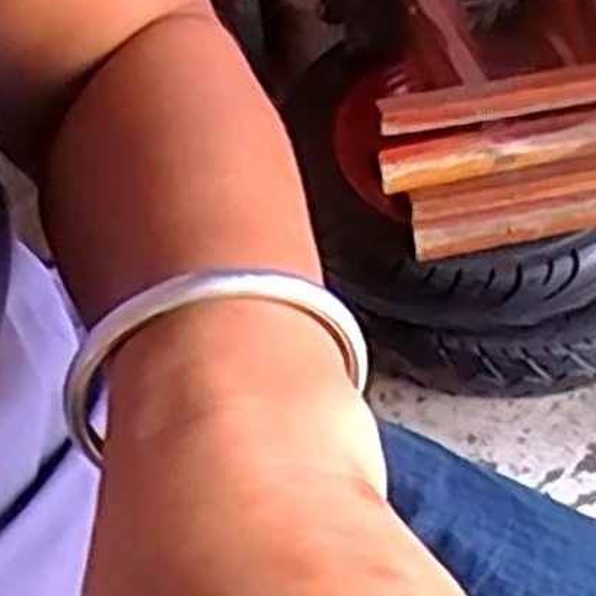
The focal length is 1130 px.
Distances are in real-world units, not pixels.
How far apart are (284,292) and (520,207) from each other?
2.446 feet

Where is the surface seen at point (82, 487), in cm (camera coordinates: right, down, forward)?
(-7.0, 6.2, 37.9)

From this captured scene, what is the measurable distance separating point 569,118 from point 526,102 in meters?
0.06

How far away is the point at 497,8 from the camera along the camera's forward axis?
1.15m

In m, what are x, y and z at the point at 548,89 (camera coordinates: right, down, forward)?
(0.200, -0.167, 0.890)

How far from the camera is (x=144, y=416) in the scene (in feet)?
0.68

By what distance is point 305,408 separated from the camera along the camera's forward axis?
0.691 ft

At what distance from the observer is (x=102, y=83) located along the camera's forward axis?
32.4 cm

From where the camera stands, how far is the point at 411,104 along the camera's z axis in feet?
2.90

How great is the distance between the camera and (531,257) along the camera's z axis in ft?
3.16

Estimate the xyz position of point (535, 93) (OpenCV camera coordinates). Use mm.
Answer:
(188, -162, 882)

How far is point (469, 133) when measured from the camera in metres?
0.93

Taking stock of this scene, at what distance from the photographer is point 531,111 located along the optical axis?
2.962 feet

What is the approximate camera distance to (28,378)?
14.84 inches
